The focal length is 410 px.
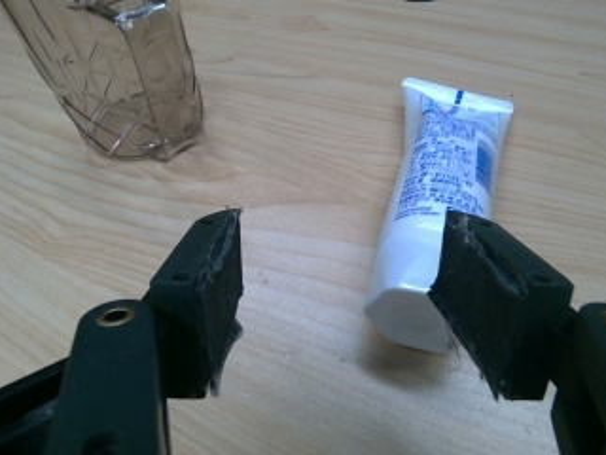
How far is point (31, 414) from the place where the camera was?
2.52 inches

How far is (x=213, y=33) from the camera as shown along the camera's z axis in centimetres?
31.6

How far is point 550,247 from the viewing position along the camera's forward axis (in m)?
0.175

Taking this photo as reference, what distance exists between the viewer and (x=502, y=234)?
3.41 inches

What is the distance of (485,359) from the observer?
0.078 m

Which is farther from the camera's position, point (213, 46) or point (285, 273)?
point (213, 46)

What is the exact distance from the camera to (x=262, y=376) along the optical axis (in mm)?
150

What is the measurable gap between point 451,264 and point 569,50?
26.1cm

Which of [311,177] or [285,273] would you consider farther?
[311,177]

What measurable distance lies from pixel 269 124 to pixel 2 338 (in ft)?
0.540

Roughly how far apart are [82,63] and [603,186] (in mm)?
244

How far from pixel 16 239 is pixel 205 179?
0.095 meters

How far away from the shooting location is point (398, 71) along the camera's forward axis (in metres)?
0.267

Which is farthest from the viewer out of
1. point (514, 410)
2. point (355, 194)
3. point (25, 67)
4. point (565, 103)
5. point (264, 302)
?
point (25, 67)

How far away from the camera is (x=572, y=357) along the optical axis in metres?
0.067

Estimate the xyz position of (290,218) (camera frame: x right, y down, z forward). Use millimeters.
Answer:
(-6, -4, 195)

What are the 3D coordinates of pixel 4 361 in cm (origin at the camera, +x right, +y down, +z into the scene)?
(-11.6, 5.2, 16.0)

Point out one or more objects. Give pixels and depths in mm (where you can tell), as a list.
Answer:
- tube (438,203)
- mug (120,72): 183 mm
